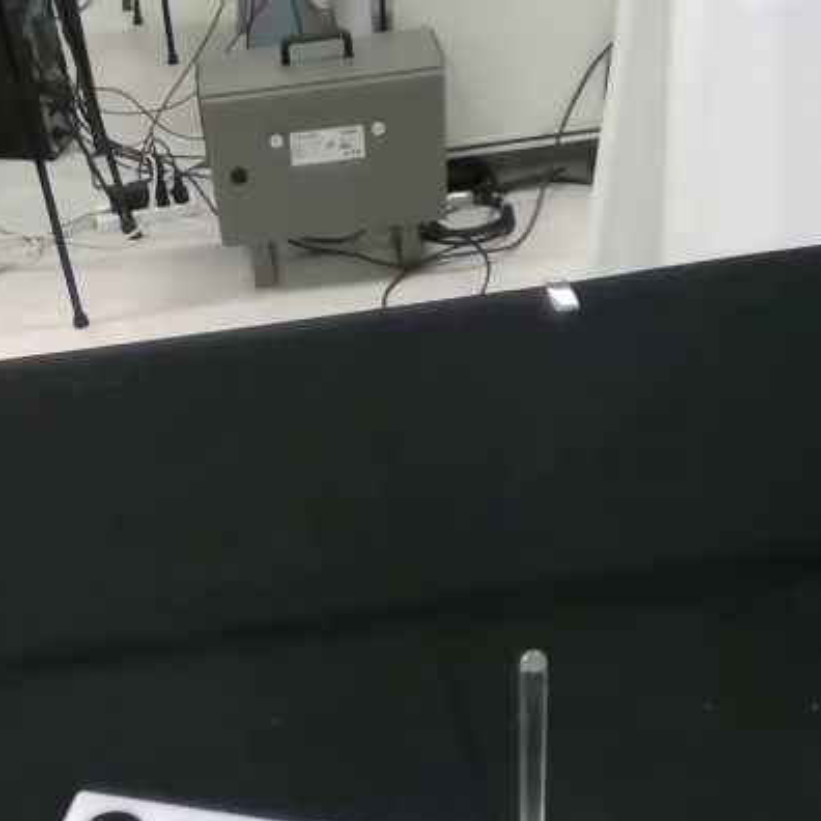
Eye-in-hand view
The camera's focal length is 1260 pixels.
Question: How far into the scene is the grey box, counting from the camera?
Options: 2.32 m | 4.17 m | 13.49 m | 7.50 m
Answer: 2.32 m

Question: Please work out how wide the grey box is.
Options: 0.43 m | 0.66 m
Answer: 0.43 m

